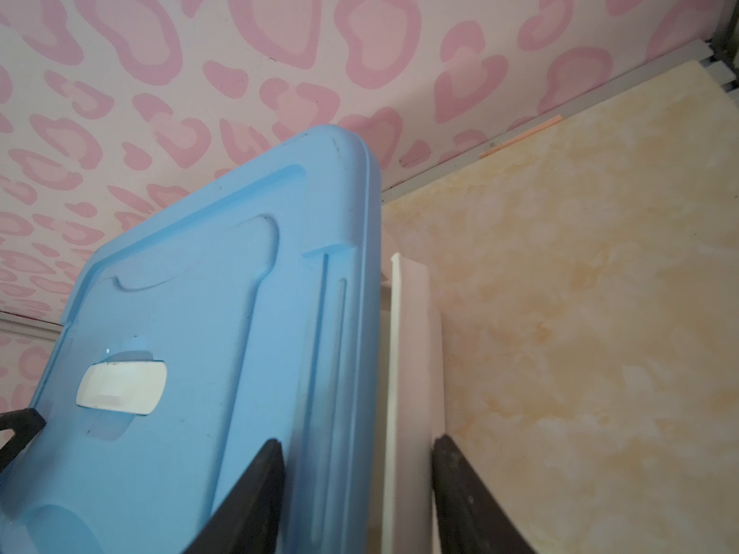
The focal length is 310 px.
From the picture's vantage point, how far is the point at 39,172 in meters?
0.349

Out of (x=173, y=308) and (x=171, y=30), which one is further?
(x=171, y=30)

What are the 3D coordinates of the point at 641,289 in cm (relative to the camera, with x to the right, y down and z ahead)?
(17.8, 0.8, 21.4)

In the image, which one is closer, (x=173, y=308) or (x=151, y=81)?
(x=173, y=308)

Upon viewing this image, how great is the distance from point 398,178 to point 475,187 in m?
0.104

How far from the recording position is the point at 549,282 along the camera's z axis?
0.243 metres

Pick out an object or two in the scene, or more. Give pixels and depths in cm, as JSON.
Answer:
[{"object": "white latch", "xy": [411, 359], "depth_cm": 9.9}]

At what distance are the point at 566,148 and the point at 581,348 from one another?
0.526 feet

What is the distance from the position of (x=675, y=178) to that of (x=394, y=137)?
0.228 meters

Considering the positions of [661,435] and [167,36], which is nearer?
[661,435]

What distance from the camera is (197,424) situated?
4.94 inches

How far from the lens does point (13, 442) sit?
20.2 cm

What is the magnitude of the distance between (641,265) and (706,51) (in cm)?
18.9

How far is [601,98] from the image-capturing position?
290 mm

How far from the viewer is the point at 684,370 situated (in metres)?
0.189

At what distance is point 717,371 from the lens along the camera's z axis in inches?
7.18

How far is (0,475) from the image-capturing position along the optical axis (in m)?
0.216

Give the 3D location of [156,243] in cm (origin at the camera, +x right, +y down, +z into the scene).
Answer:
(-16.0, -2.3, 22.5)
